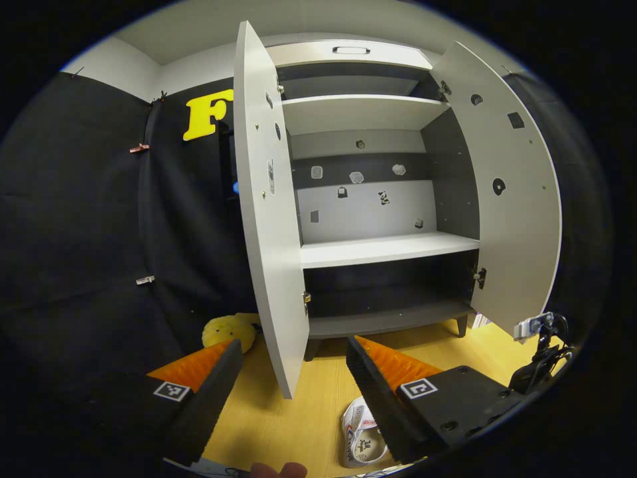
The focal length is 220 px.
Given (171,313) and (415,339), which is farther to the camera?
(171,313)

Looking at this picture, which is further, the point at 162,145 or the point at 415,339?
the point at 162,145

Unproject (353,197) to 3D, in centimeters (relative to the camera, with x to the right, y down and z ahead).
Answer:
(11.9, -15.8, 69.7)

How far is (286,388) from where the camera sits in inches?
9.51

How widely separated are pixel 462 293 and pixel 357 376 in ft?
1.902

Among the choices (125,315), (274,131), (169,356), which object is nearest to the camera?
(274,131)

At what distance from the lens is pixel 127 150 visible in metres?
0.602

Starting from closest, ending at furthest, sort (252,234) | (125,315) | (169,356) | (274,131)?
(252,234) → (274,131) → (125,315) → (169,356)

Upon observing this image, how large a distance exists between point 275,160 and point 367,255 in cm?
30.1

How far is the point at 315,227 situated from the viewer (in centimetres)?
71.4

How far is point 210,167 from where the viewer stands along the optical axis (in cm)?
80.7

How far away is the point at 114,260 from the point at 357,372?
92.2 cm

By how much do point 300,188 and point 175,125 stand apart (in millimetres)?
807

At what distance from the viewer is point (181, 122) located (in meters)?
0.757

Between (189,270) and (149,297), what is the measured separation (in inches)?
9.78

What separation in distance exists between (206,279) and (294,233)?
0.673 meters

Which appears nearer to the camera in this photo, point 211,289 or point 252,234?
point 252,234

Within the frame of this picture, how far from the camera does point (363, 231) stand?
28.15 inches

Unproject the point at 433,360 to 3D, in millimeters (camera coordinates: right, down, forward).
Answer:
(320, 358, 413)

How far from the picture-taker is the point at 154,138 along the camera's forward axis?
2.398 feet

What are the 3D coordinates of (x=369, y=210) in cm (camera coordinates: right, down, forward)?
(17.7, -10.8, 70.4)

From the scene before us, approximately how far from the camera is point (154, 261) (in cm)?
73.2

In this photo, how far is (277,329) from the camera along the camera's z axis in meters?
0.234
